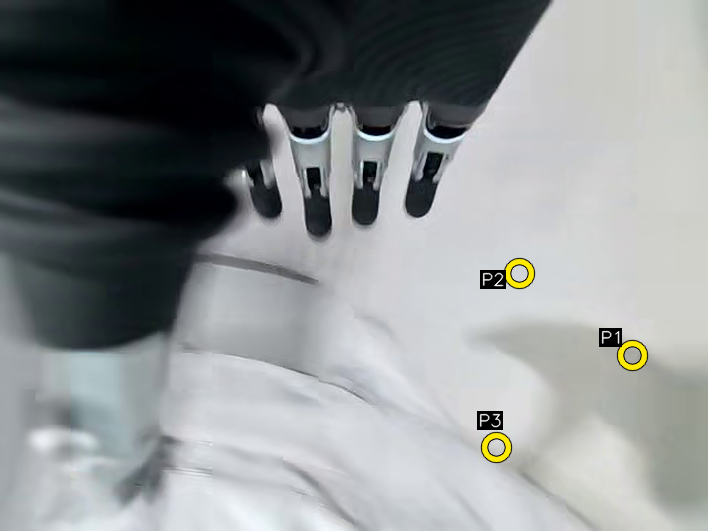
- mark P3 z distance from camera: 376 mm.
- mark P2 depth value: 373 mm.
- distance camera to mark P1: 324 mm.
